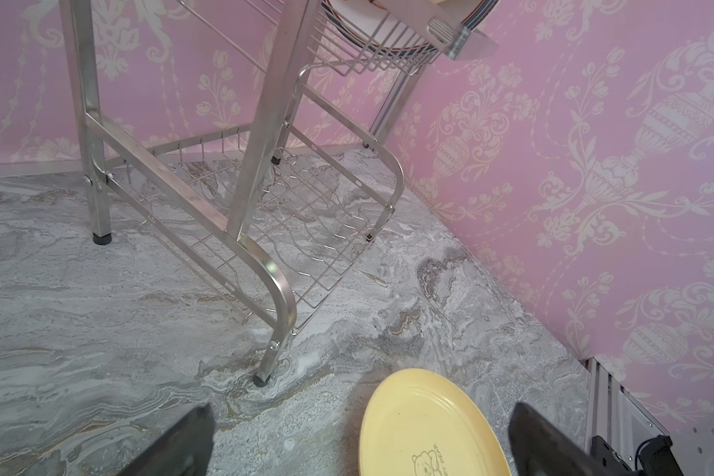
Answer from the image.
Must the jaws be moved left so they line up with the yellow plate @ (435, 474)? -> No.
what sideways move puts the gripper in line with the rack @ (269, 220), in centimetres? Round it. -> Around 14 cm to the left.
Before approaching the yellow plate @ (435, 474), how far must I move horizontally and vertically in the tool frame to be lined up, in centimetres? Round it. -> Move 9 cm to the right and 28 cm down.
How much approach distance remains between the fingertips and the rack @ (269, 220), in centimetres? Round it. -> 39 cm ahead.
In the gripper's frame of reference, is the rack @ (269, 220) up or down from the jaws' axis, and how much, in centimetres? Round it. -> The gripper's vertical error to the rack @ (269, 220), expressed in its own frame, is 9 cm down.
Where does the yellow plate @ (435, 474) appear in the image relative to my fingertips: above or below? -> The yellow plate @ (435, 474) appears below the fingertips in the image.
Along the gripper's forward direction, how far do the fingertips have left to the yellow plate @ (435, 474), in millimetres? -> Close to 137 mm.
